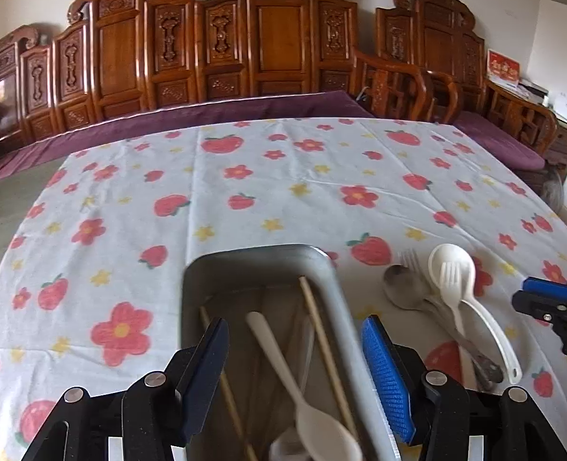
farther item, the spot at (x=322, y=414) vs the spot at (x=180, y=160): spot at (x=180, y=160)
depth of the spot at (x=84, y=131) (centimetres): 97.9
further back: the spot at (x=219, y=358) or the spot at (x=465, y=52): spot at (x=465, y=52)
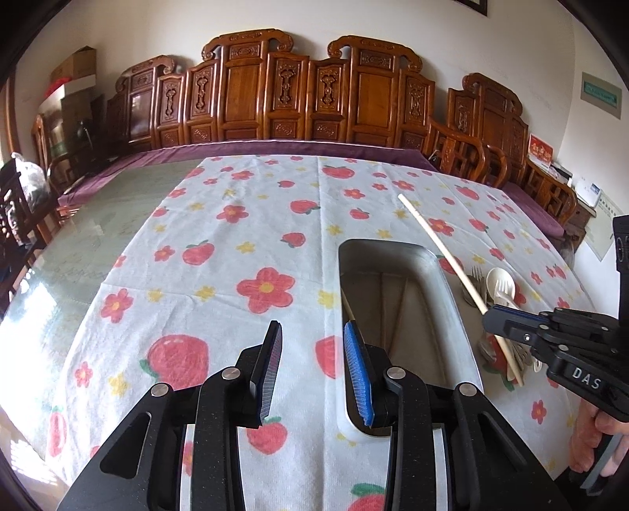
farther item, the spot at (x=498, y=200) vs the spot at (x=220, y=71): spot at (x=220, y=71)
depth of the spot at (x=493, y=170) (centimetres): 78.7
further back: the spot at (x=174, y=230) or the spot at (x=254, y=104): spot at (x=254, y=104)
